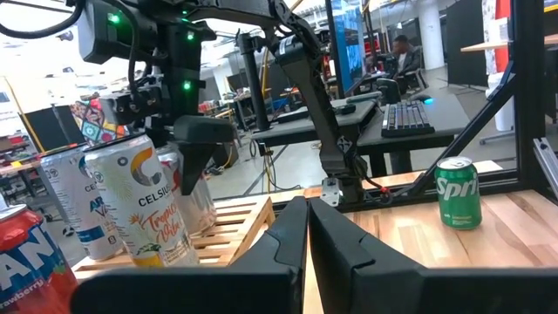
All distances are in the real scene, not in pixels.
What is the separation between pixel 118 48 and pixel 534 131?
2.321 feet

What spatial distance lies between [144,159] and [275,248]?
0.22m

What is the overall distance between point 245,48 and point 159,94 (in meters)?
0.86

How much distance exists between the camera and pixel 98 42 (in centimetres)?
27.6

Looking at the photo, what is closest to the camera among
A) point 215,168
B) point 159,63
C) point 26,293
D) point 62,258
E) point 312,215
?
point 312,215

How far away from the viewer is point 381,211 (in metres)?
0.64

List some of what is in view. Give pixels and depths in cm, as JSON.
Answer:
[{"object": "green Sprite can", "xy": [459, 192], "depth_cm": 48.1}]

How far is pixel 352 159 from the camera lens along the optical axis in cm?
64.0

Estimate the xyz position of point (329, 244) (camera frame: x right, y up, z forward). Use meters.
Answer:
(0.013, -0.023, 0.075)

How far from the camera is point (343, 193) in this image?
0.69 meters

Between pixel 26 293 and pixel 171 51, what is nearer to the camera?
pixel 26 293

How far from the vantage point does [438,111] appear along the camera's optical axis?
1078mm

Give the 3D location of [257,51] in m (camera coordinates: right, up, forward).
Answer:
(-0.096, 0.432, 1.131)

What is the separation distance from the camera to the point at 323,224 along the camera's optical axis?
81 millimetres

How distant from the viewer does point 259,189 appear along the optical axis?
3.27 meters

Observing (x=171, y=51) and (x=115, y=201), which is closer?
(x=115, y=201)

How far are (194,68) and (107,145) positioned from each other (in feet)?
0.52

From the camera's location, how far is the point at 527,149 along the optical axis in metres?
0.55
